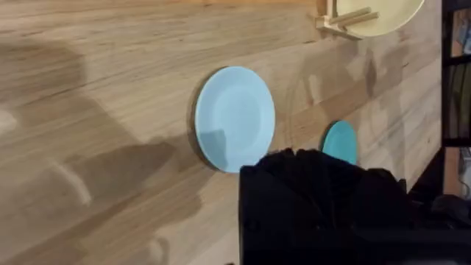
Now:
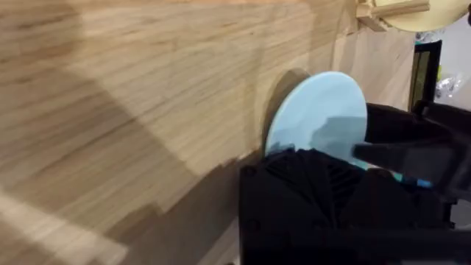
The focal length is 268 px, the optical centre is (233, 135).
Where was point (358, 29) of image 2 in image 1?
[322, 38]
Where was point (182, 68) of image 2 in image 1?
[118, 59]
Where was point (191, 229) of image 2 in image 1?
[128, 163]
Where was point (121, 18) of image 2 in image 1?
[75, 31]
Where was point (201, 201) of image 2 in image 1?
[137, 146]
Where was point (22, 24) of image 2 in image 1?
[21, 34]
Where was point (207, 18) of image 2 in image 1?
[138, 30]
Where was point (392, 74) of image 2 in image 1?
[395, 82]
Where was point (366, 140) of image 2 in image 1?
hidden
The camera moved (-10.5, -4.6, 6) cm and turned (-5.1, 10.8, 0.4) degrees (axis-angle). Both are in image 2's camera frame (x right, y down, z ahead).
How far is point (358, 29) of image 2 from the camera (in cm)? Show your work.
Match in image 1: (322, 38)
Lens distortion: small
With the camera's turn undone = (322, 38) rotated by (5.1, -10.8, -0.4) degrees = (270, 15)
Parallax in x = 270 - 358 = -88 px
Pixels from centre = 270 - 233 = 37 px
Depth = (focal length * move right - pixels from centre * move ahead) / parallax = (268 * (-10.5) - 37 * 6) / (-88) = (-2814 - 222) / (-88) = -3036 / (-88) = 34.5 cm
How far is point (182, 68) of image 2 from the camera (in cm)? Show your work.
Match in image 1: (118, 59)
Lens distortion: small
With the camera's turn undone = (118, 59) rotated by (5.1, -10.8, -0.4) degrees = (46, 23)
Parallax in x = 46 - 182 = -136 px
Pixels from centre = 46 - 233 = -187 px
Depth = (focal length * move right - pixels from centre * move ahead) / parallax = (268 * (-10.5) - (-187) * 6) / (-136) = (-2814 - (-1122)) / (-136) = -1692 / (-136) = 12.4 cm
